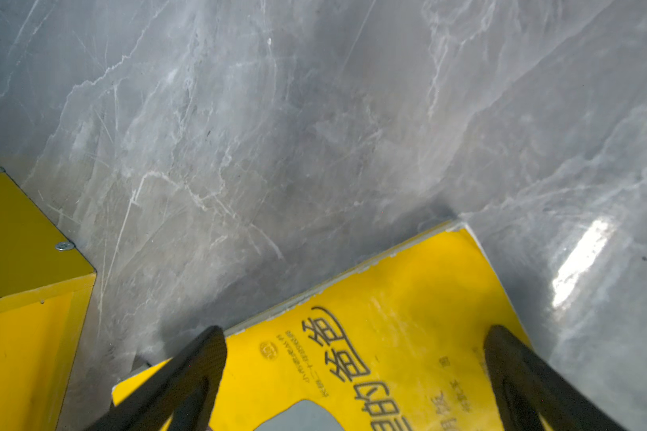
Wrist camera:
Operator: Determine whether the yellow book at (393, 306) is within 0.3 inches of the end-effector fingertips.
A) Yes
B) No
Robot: B
